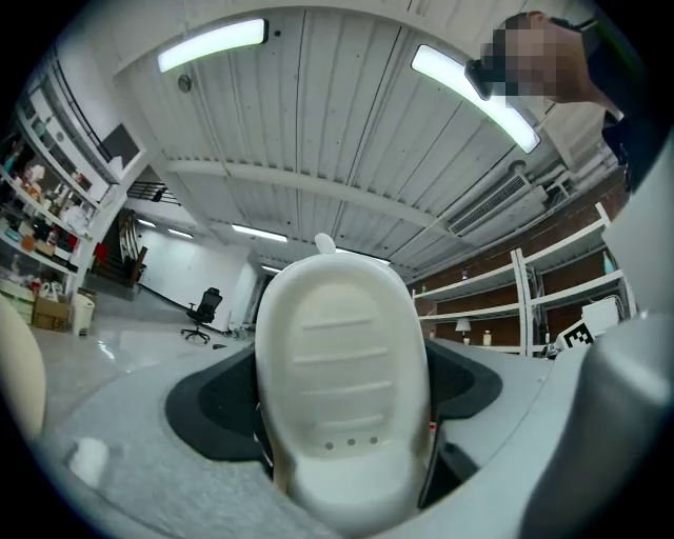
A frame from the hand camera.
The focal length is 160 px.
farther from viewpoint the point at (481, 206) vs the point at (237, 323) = point at (237, 323)
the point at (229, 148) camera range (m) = 1.59
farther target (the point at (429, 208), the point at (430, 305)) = point at (430, 305)
